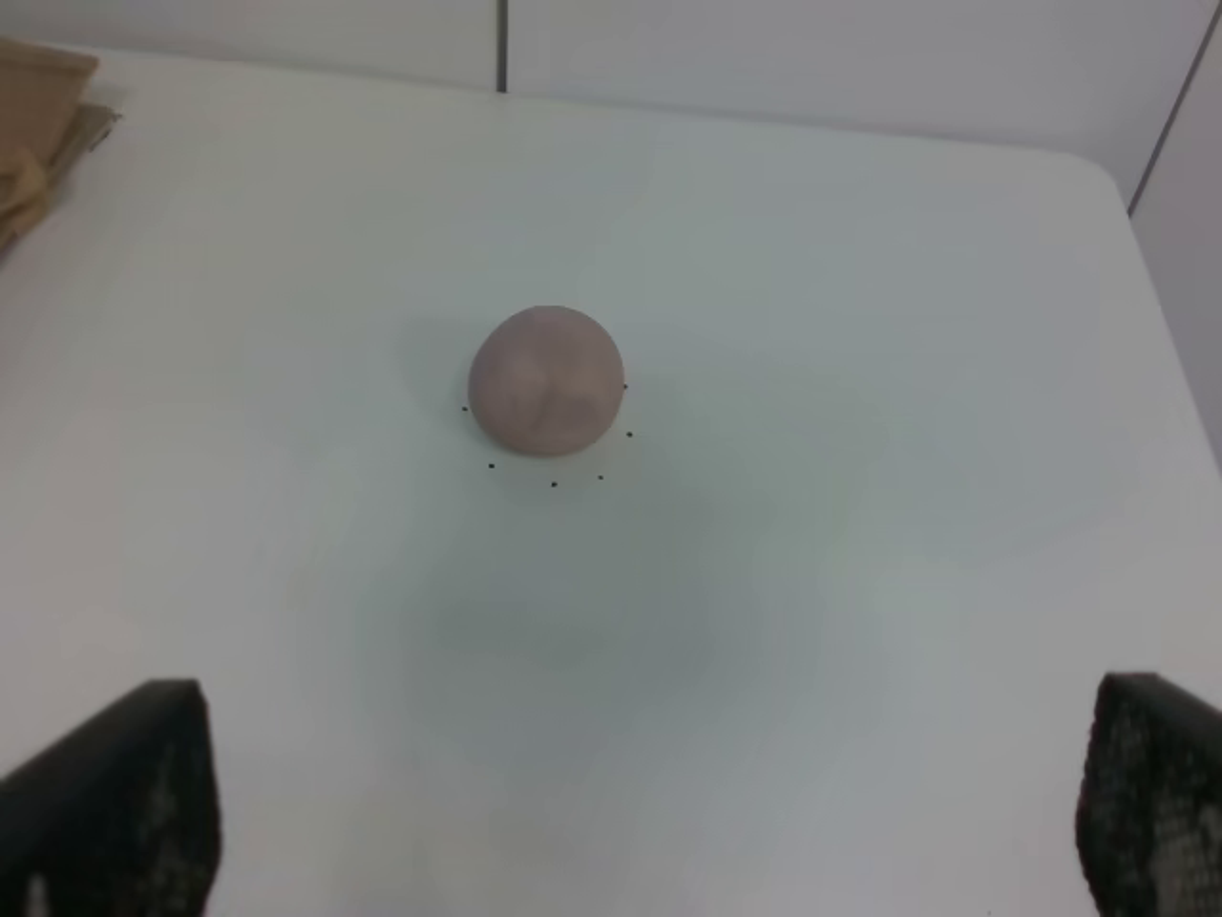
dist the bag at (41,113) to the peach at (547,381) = 0.304 meters
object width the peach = 0.067 meters
